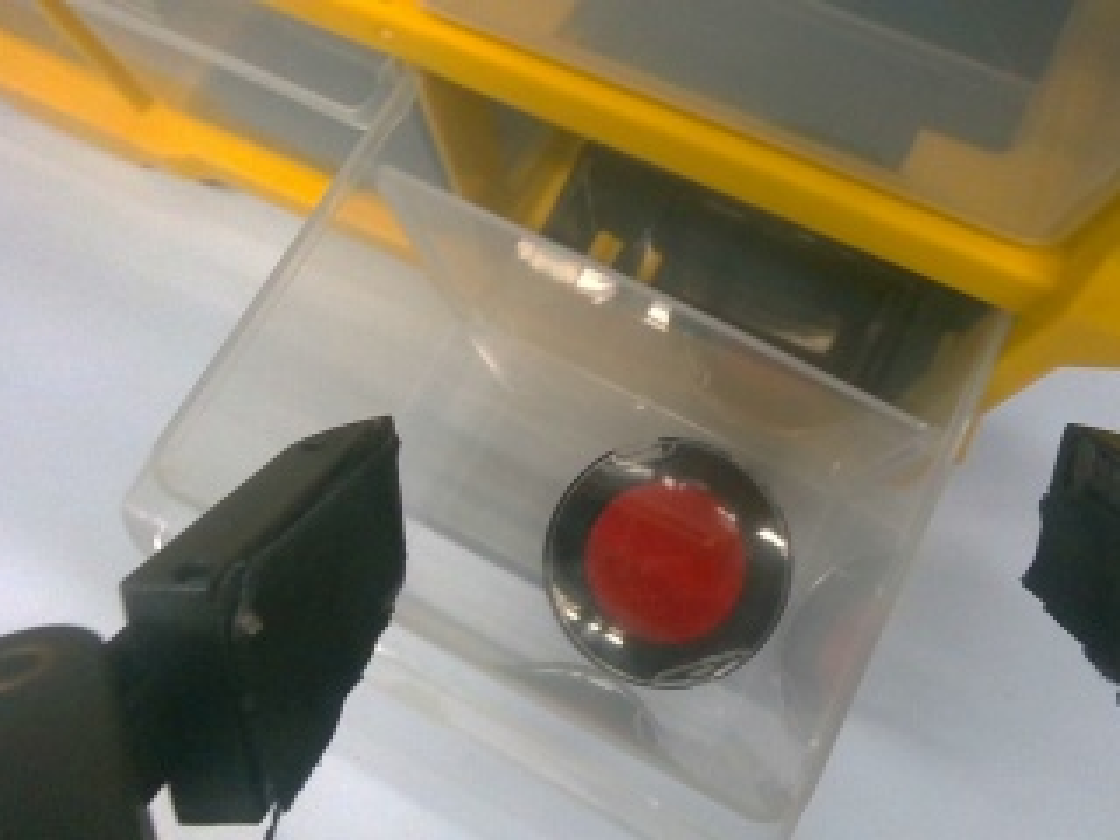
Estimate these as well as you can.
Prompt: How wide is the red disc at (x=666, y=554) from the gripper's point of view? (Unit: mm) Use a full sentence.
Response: To grasp the red disc at (x=666, y=554), the gripper must open about 39 mm.

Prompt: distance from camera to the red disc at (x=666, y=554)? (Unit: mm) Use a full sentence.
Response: The camera is separated from the red disc at (x=666, y=554) by 190 mm.

